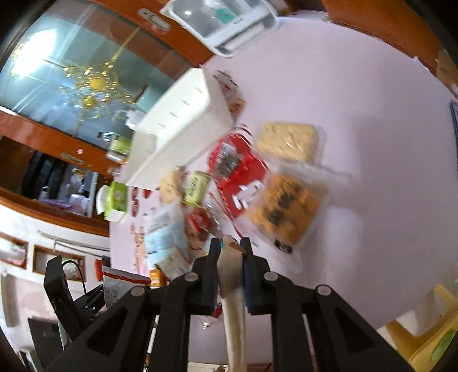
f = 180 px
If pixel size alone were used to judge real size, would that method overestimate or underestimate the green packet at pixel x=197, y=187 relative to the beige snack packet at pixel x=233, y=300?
underestimate
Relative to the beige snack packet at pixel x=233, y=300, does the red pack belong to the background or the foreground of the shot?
the background
